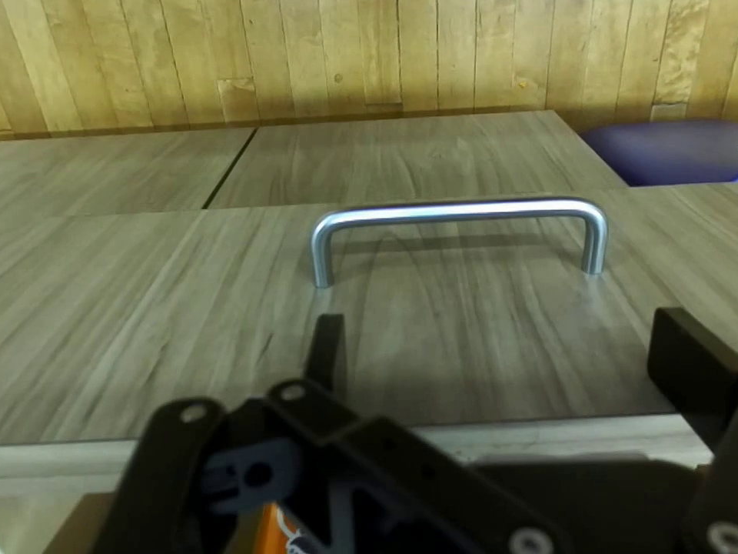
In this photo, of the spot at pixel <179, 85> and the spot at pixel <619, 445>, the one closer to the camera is the spot at pixel <619, 445>.
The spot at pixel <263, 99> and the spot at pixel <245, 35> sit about 10 cm from each other.
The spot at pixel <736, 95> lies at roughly 88 cm from the camera.
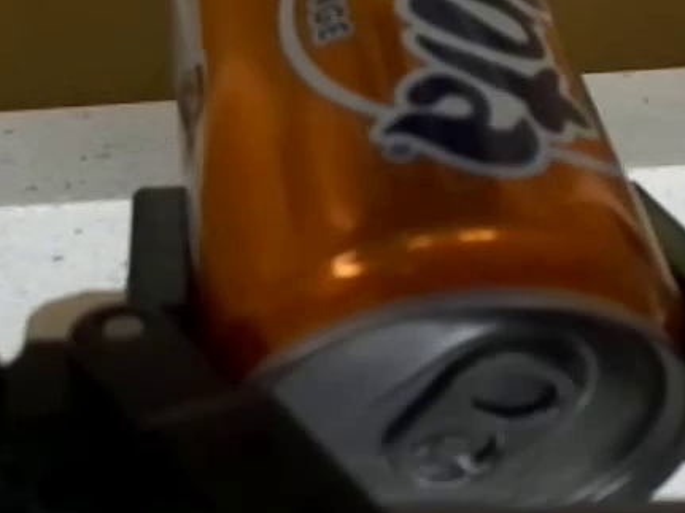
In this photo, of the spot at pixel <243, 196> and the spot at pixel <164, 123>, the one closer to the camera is the spot at pixel <243, 196>.
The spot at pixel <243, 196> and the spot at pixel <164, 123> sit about 15 cm from each other.
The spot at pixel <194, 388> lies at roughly 11 cm from the camera.
